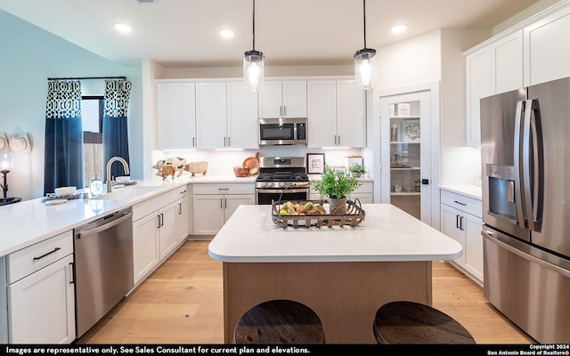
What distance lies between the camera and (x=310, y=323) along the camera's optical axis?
1.10 m

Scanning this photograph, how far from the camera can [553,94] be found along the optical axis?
5.57 ft

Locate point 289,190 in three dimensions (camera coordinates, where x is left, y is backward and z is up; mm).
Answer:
(-67, -3879, -166)

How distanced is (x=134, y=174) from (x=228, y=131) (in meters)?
1.77

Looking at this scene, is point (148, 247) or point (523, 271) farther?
point (148, 247)

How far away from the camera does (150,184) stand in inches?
141

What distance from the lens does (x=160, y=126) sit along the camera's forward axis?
425 cm

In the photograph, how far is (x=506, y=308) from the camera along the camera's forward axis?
209cm

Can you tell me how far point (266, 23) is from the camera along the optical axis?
3008 millimetres

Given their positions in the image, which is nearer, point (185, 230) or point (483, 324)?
point (483, 324)

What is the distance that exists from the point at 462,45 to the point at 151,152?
13.9 feet

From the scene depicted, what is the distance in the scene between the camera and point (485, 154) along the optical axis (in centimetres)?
227

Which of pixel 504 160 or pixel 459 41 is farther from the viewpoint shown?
pixel 459 41

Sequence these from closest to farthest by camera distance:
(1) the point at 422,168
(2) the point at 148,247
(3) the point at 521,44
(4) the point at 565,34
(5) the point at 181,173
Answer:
(4) the point at 565,34 < (3) the point at 521,44 < (2) the point at 148,247 < (1) the point at 422,168 < (5) the point at 181,173

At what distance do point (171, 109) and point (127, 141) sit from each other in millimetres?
892

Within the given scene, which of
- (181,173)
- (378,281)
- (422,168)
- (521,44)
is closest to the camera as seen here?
(378,281)

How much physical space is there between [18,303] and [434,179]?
368 centimetres

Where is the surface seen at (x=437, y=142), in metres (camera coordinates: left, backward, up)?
(-1.77, -3.26, 0.41)

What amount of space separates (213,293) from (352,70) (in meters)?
3.69

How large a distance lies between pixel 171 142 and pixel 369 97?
3023 mm

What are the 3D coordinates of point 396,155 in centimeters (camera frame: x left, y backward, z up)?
(-147, -371, 30)

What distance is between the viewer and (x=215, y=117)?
4238mm

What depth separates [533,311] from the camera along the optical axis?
1854mm
